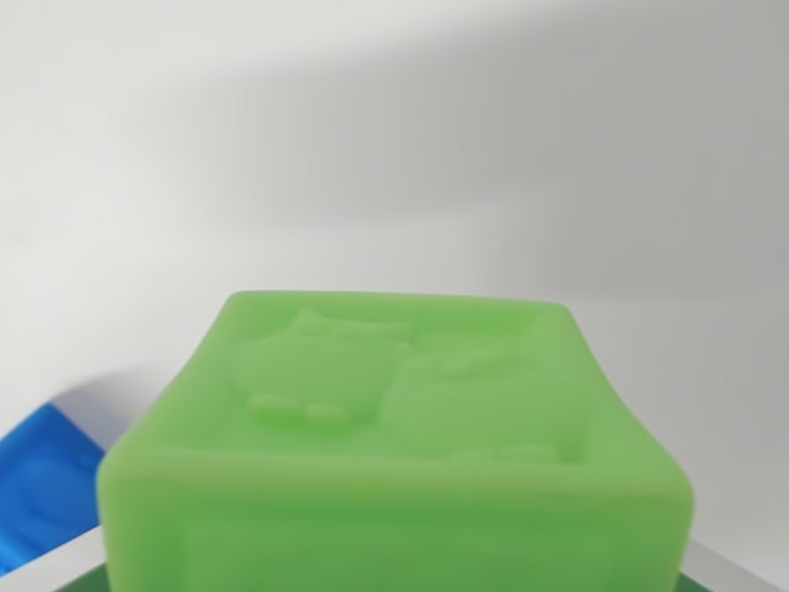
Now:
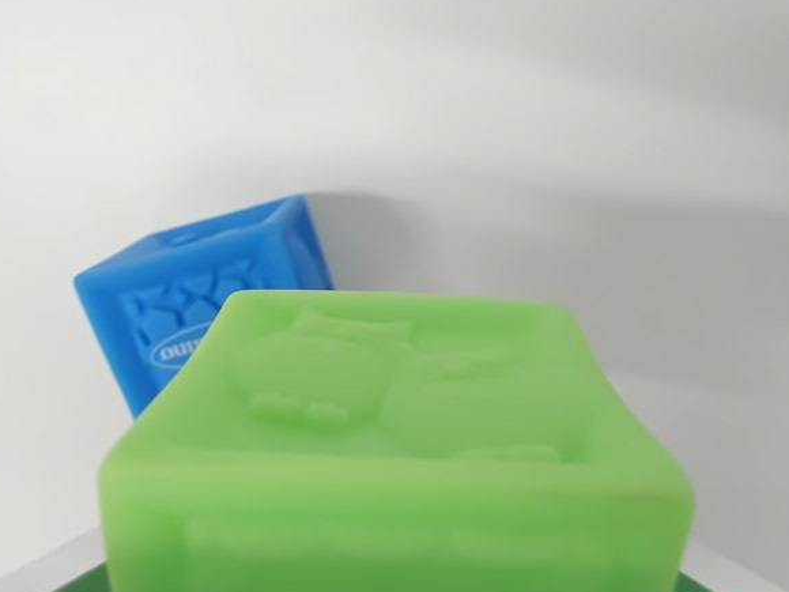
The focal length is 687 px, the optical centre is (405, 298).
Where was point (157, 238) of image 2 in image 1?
out of view
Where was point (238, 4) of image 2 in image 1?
out of view
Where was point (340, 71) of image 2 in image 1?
[16, 284]
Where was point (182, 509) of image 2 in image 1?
moved
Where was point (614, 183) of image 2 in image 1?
[321, 267]
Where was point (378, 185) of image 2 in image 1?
[109, 365]
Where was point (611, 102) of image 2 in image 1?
[274, 198]
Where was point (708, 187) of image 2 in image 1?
[413, 231]
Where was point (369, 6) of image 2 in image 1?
[7, 217]
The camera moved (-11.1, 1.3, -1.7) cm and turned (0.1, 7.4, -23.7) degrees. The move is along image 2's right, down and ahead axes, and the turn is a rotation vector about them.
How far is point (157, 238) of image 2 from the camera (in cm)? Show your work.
Same point in image 1: out of view, so can't triangulate
Estimated depth ≈ 21.3 cm
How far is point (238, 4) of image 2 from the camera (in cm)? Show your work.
Same point in image 1: out of view, so can't triangulate
Estimated depth ≈ 20.4 cm
